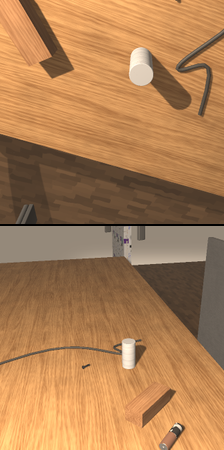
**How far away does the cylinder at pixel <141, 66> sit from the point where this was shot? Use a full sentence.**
The camera is separated from the cylinder at pixel <141, 66> by 0.327 meters.

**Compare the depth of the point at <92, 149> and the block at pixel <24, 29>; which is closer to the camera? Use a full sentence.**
Depth-wise, of the point at <92, 149> and the block at pixel <24, 29>, the nearer is the block at pixel <24, 29>.

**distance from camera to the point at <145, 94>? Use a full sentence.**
Relative to the camera, the point at <145, 94> sits at a depth of 0.408 meters.

